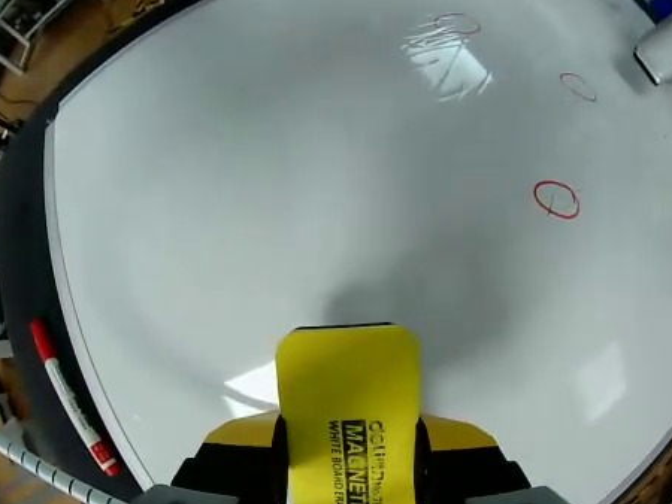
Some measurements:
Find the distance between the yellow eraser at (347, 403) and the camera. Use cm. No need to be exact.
9 centimeters
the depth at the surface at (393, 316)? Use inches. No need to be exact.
6 inches
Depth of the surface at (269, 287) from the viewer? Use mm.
169 millimeters
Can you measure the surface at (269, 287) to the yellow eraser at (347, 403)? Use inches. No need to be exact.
4 inches
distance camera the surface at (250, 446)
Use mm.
72 millimeters
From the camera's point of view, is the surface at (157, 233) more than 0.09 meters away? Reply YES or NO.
YES
